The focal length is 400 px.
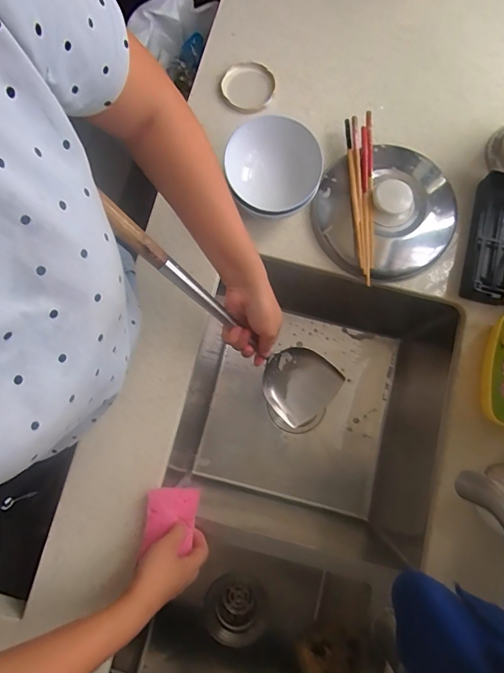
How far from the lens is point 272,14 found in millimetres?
659

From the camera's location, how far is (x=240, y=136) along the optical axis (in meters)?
0.543

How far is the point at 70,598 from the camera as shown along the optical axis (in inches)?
19.58

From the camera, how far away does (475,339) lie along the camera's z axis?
56.1 cm

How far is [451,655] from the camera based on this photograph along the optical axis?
0.265 meters

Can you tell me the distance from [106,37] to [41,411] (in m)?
0.262

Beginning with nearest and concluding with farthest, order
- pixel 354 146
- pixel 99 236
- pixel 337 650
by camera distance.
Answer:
1. pixel 99 236
2. pixel 337 650
3. pixel 354 146

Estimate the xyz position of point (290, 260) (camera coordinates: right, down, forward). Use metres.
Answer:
(0.057, -0.111, 0.583)

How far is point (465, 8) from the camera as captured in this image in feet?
2.173

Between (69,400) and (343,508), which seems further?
(343,508)

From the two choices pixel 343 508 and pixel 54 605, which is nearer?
pixel 54 605

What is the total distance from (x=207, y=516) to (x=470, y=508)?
13.27 inches

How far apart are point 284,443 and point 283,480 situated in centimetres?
6.6

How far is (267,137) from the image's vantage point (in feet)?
1.772

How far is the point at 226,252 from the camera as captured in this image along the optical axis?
434mm

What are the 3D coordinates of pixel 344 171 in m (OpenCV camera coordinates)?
(0.136, -0.243, 0.590)

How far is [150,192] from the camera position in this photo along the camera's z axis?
2.061 feet

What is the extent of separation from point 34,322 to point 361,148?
51.5 cm

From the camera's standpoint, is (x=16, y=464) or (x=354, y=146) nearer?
(x=16, y=464)

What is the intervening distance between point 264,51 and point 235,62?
4.9cm

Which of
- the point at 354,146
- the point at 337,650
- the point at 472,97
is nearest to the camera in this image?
the point at 337,650

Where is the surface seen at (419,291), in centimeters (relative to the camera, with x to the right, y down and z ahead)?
(24.4, -6.6, 58.2)

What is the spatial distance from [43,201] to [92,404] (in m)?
0.159
